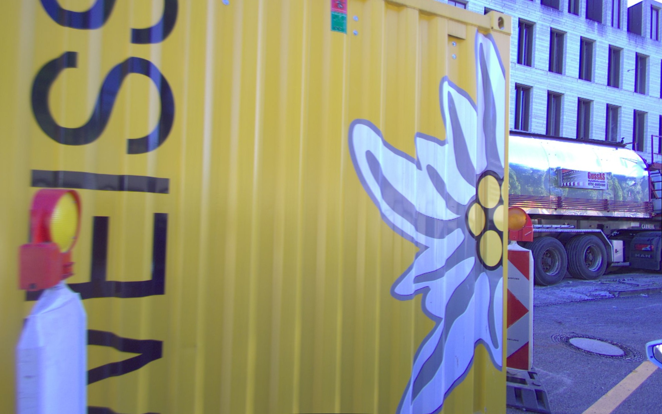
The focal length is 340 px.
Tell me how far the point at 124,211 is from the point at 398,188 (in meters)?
1.26

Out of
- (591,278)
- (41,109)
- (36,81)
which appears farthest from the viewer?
(591,278)

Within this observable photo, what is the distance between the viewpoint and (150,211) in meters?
1.51

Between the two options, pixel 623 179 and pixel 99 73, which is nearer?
pixel 99 73

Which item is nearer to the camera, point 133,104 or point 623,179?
point 133,104

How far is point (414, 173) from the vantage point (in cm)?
193

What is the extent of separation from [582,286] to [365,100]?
7.34m

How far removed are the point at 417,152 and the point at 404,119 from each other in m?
0.20

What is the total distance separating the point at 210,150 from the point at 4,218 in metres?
0.80

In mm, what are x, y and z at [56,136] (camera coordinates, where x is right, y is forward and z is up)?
(-1067, 1304, 268)

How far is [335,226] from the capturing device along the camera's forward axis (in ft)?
5.20

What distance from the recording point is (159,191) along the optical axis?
57.8 inches

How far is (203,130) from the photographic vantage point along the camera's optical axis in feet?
5.11

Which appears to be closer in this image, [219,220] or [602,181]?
[219,220]

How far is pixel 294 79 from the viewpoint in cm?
150

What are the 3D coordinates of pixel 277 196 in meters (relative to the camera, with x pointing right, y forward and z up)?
(-0.25, 1.49, 0.05)

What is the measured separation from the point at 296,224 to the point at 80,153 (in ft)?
2.78

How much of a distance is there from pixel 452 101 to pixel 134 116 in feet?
5.55

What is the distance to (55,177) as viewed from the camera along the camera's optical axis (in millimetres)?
1320

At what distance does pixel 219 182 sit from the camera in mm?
1404

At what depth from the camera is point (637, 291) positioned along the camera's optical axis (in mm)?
6642

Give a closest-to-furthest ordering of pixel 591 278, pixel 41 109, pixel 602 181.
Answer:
pixel 41 109 → pixel 591 278 → pixel 602 181

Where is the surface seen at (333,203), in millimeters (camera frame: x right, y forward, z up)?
(-1, 1535, 28)
